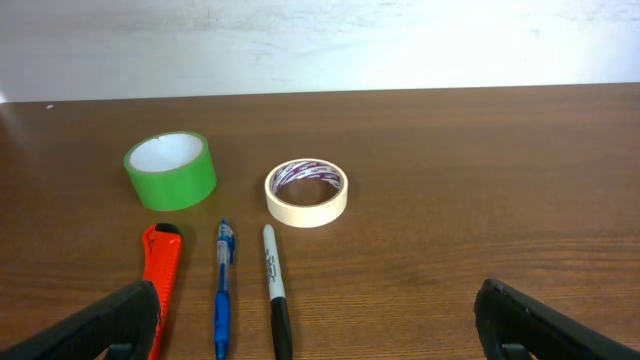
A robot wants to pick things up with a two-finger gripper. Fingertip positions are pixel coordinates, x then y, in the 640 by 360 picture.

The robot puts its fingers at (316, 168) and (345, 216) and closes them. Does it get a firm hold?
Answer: Yes

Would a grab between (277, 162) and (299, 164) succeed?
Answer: No

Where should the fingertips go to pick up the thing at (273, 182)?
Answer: [[257, 198], [287, 197]]

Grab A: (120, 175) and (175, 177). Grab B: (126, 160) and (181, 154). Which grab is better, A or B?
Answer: A

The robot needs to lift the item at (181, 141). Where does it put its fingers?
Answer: [[134, 198], [219, 173]]

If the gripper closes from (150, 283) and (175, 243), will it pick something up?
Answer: No

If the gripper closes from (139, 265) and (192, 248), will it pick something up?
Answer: Yes

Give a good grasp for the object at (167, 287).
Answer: [[133, 273], [196, 253]]

